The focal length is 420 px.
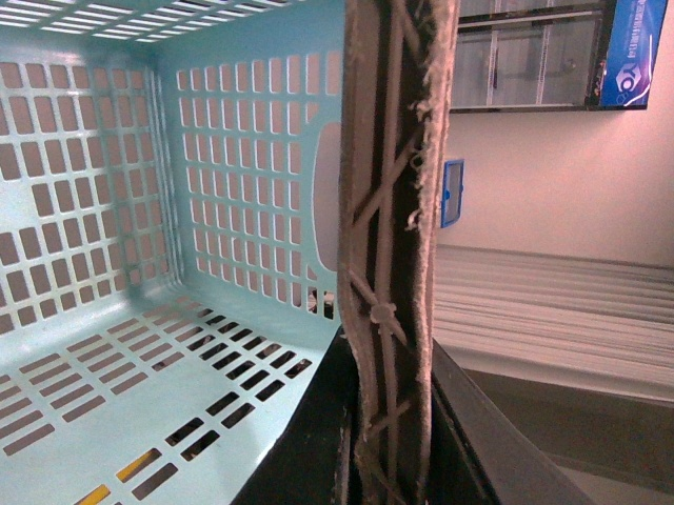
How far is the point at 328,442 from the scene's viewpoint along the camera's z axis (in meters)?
0.062

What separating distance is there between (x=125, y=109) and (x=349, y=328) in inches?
12.64

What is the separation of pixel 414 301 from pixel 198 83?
29.6 centimetres

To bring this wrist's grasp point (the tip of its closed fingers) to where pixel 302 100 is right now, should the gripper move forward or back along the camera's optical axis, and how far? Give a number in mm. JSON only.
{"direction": "forward", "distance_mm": 163}

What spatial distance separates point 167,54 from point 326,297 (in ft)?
0.713

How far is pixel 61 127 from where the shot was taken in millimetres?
282

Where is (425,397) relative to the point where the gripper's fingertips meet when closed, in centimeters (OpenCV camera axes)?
(0.5, 0.5, -3.3)

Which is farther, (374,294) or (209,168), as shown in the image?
(209,168)

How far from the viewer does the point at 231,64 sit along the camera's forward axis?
0.930 ft

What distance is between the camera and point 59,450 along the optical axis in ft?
0.771

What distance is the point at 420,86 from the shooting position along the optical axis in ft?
0.218

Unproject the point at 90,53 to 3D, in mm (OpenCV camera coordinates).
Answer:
(-181, -133, 285)

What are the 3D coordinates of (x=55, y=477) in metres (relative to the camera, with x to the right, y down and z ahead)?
(-0.165, 0.133, 0.221)

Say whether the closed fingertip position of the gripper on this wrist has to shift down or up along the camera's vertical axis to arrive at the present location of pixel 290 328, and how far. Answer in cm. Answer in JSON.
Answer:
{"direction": "down", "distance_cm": 4.6}

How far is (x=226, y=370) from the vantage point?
0.295 meters

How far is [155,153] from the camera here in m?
0.341

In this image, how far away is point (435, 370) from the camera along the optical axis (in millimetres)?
77

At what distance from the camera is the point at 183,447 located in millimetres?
241

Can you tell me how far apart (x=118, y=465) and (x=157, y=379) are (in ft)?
0.212

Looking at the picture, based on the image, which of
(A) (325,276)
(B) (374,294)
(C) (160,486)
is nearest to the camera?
(B) (374,294)

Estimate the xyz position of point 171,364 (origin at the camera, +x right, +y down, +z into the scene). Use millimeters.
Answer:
(-129, 90, 298)

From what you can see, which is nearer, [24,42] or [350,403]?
[350,403]

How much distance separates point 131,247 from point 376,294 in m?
0.333

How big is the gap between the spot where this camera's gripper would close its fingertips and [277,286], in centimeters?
24.1

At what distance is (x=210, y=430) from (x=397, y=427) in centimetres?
22.4

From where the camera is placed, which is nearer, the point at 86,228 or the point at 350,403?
the point at 350,403

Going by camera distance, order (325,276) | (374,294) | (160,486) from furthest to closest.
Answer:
(325,276), (160,486), (374,294)
